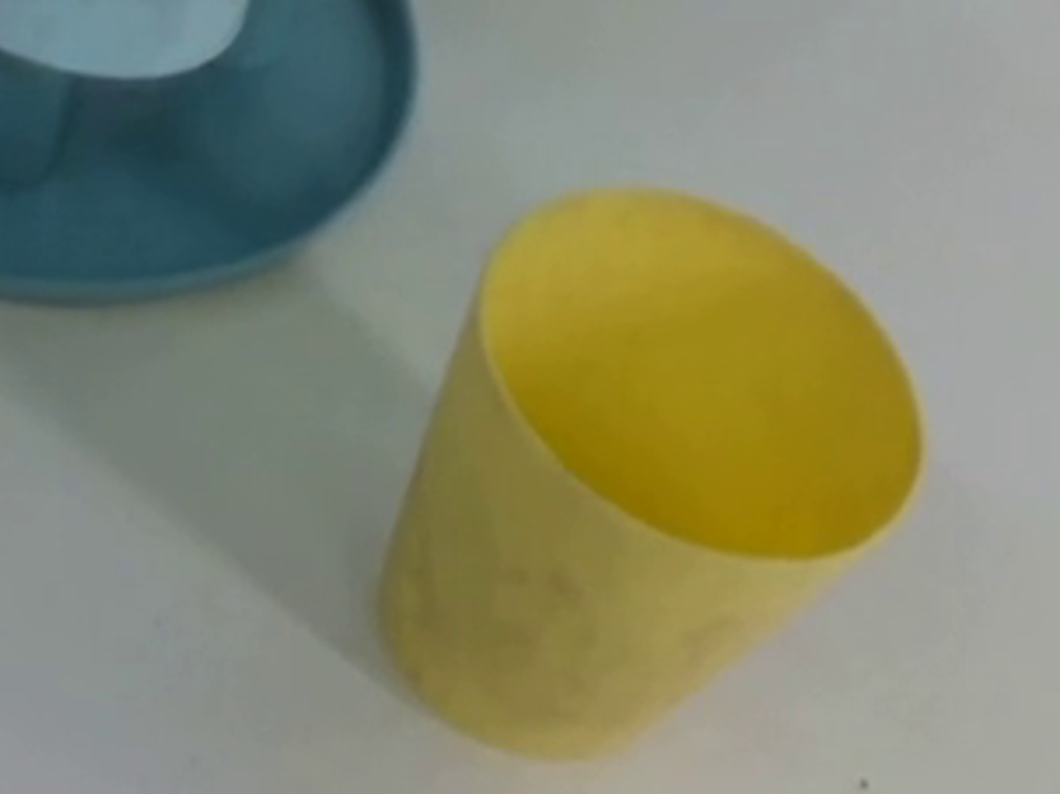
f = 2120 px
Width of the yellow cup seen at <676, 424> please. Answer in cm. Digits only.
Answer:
6.8
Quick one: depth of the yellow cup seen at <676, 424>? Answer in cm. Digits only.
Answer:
39.2
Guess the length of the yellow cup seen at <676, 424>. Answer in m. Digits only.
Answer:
0.103
